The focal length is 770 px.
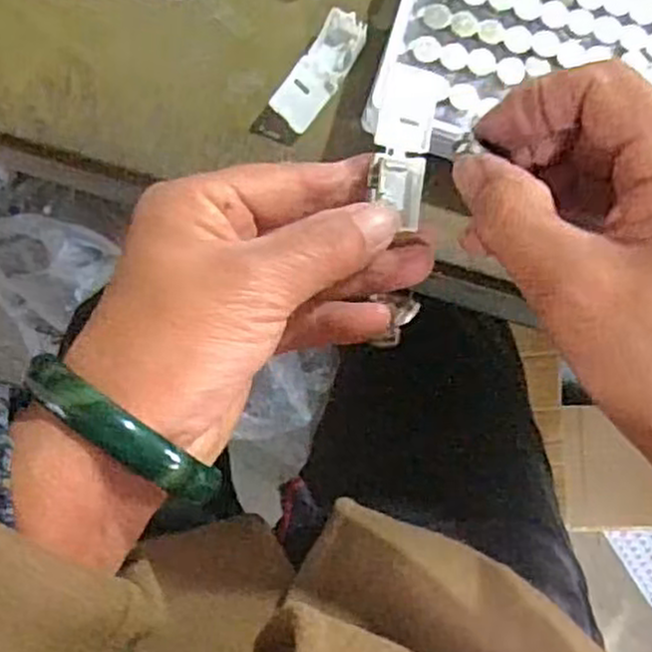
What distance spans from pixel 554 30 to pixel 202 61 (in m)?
0.15

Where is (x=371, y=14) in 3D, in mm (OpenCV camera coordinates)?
(20, -139, 350)

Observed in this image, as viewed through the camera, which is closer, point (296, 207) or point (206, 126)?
point (296, 207)

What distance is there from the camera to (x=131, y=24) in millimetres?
335

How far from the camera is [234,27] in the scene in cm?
34.0

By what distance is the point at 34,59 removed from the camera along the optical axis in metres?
0.33

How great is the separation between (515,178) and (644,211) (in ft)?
0.12

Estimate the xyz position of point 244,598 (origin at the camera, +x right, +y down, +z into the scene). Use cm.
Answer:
(-3.5, 11.7, 32.4)

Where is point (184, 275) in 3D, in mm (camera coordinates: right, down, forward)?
(-42, -15, 225)

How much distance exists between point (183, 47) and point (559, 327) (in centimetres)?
21.0

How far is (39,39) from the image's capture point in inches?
12.96

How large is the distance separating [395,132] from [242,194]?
5.7cm

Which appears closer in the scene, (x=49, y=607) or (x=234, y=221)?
(x=49, y=607)

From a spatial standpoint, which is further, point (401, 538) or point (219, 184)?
point (401, 538)

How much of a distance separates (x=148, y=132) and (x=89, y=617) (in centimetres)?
20.2

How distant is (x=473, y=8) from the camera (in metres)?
0.32

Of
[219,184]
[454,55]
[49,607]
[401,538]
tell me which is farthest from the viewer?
[401,538]

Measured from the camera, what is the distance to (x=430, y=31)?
320 millimetres

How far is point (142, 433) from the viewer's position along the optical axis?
21.5 cm

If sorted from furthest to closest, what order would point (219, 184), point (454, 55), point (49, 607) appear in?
point (454, 55)
point (219, 184)
point (49, 607)

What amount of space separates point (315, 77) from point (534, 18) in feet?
0.30

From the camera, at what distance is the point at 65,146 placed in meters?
0.33

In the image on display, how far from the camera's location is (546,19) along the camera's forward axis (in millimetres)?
323
